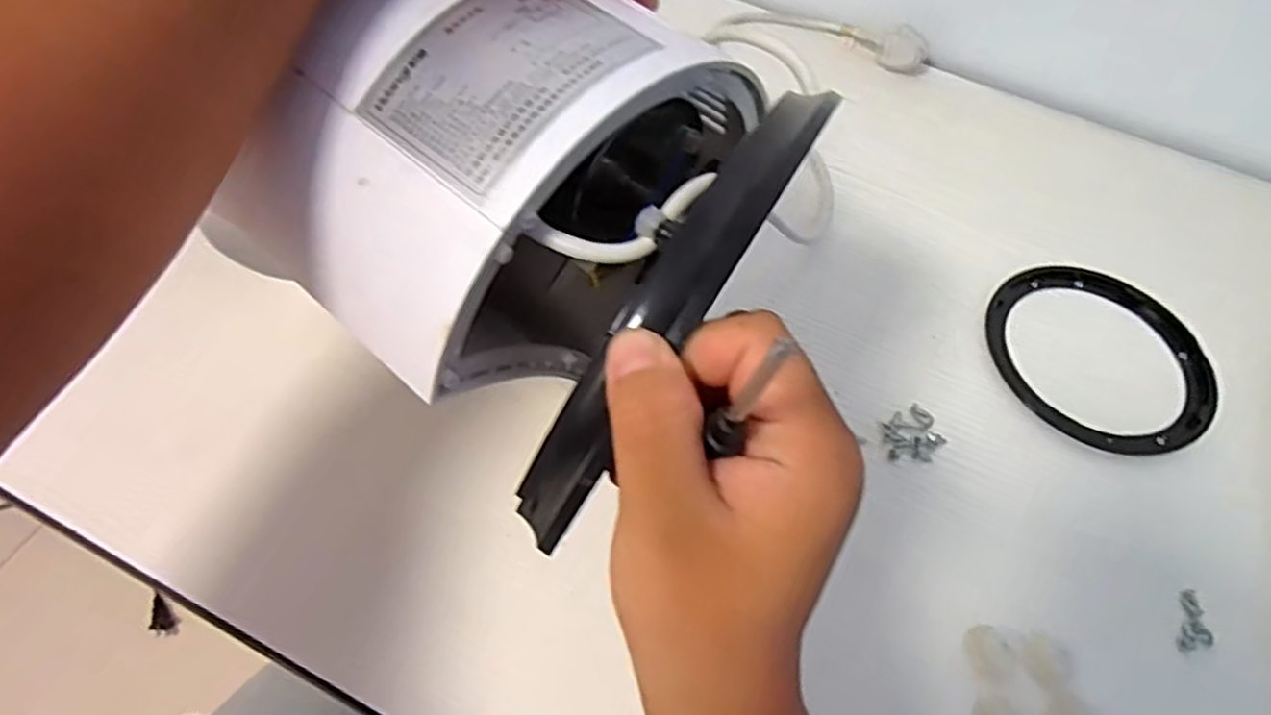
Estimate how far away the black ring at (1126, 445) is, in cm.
43.8
